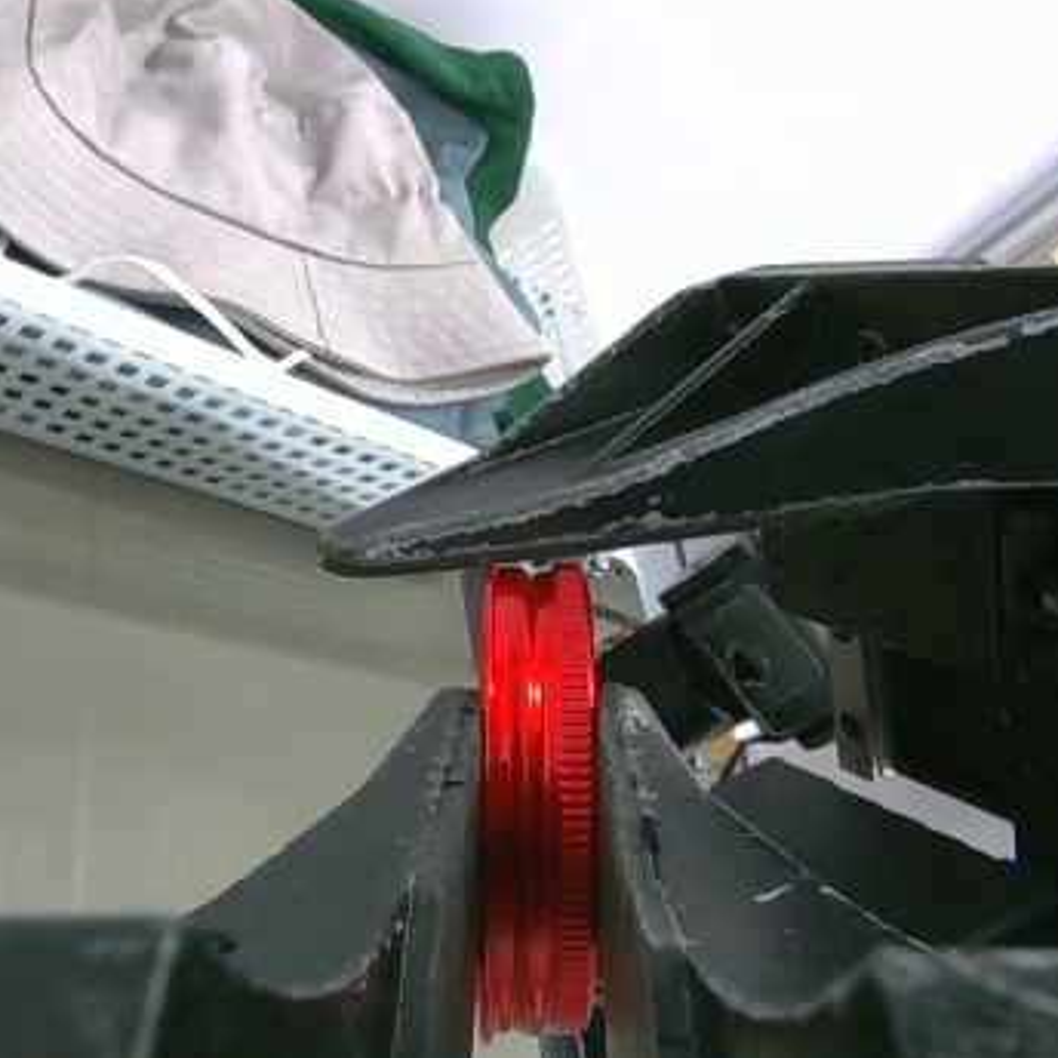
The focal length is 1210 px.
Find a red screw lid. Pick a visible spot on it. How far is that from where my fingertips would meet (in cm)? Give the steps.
Where the fingertips would meet: at (536, 716), depth ≈ 14.9 cm
Red screw lid: at (536, 675), depth ≈ 14.1 cm
Forward = object depth - fingertip depth = 14.1 - 14.9 = -0.8 cm
Right of the fingertips ≈ 0.0 cm
Down from the fingertips ≈ -0.6 cm
Straight-line distance = √(forward² + right² + down²) = √((-0.8)² + 0.0² + (-0.6)²) = 1.0 cm
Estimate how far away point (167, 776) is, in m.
0.402
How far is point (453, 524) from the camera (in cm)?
15.9
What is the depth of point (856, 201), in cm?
75.1
